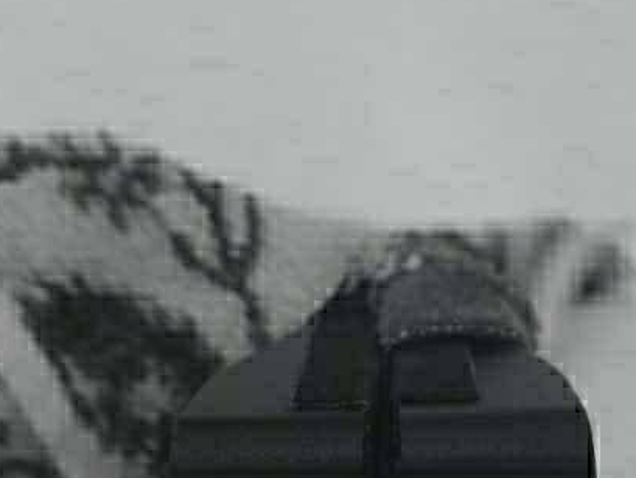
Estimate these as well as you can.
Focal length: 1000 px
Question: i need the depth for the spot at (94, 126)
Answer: About 30.7 cm.

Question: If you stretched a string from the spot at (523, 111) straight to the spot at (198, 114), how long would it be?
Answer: About 9.5 cm.

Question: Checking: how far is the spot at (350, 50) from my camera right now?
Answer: About 30.6 cm.

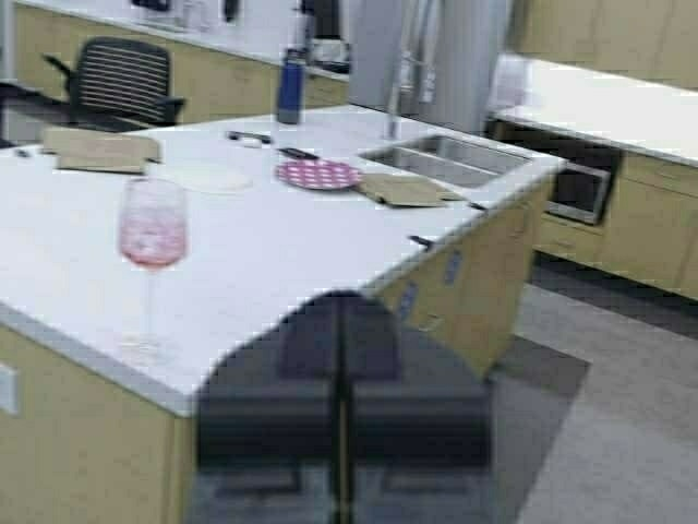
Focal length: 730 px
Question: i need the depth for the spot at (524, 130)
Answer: About 370.7 cm.

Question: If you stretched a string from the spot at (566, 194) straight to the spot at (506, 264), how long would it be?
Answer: About 163.3 cm.

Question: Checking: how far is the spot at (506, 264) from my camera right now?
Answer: About 221.3 cm.

